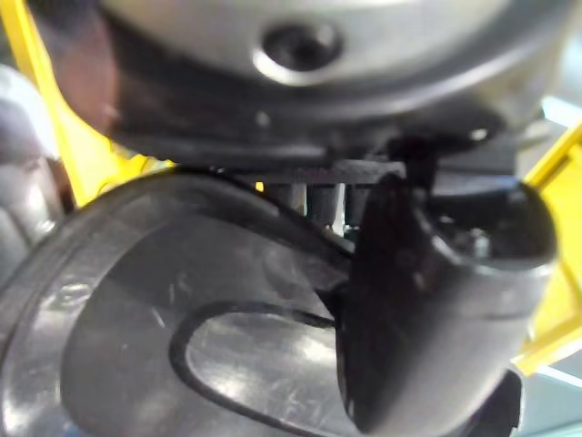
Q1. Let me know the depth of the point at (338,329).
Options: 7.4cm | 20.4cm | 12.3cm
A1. 7.4cm

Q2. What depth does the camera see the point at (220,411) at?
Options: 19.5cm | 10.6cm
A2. 10.6cm

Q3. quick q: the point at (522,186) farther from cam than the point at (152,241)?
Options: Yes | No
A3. No

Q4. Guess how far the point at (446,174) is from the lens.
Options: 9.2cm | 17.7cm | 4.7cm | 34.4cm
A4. 4.7cm

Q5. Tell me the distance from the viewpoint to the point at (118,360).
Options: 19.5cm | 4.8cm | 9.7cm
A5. 9.7cm

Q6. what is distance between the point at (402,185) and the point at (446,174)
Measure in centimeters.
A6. 0.7cm

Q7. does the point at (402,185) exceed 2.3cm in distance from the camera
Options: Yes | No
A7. Yes

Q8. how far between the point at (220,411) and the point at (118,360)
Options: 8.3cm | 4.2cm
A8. 4.2cm

